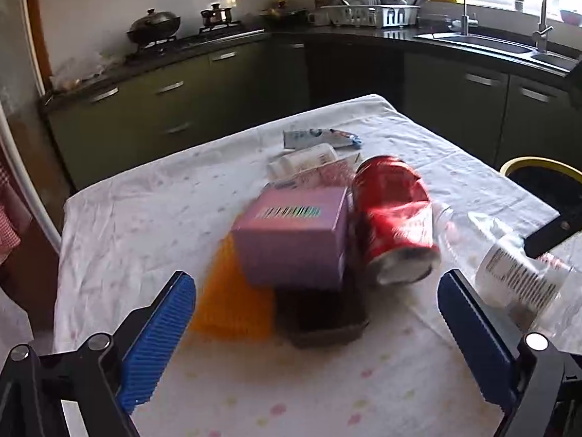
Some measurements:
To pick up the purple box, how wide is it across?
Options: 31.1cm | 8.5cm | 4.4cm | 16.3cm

8.5cm

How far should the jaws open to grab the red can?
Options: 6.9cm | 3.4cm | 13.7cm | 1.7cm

6.9cm

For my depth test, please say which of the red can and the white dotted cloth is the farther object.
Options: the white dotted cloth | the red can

the red can

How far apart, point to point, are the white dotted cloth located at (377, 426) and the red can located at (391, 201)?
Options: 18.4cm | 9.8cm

18.4cm

